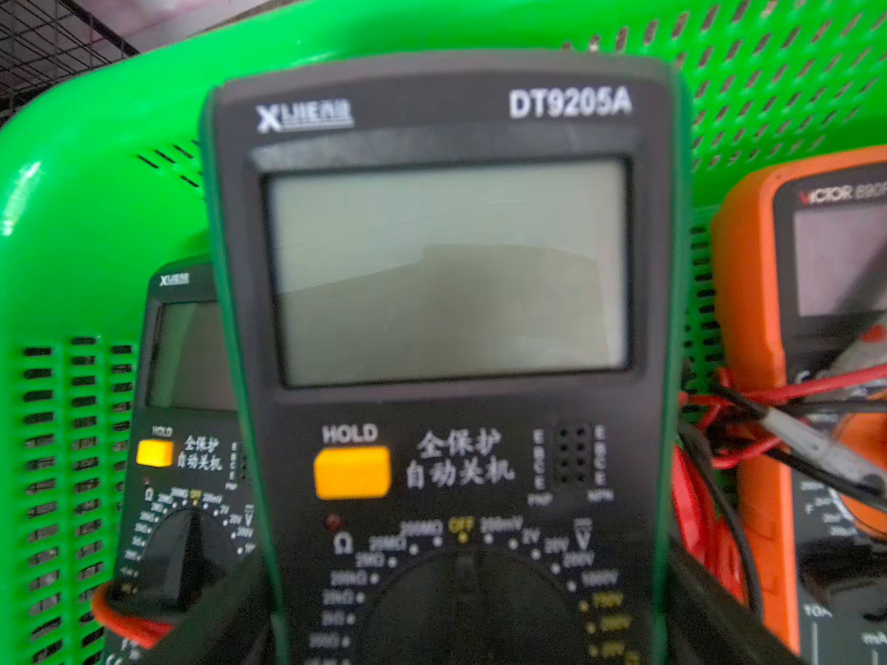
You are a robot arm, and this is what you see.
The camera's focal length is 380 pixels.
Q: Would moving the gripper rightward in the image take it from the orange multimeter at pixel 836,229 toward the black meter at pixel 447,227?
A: no
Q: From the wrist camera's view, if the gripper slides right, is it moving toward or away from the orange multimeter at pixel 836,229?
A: toward
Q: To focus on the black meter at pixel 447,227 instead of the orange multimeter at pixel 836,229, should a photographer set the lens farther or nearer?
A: nearer
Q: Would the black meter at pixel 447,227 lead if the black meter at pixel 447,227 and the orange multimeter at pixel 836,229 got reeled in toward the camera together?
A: yes
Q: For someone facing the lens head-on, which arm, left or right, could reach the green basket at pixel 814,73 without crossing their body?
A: left
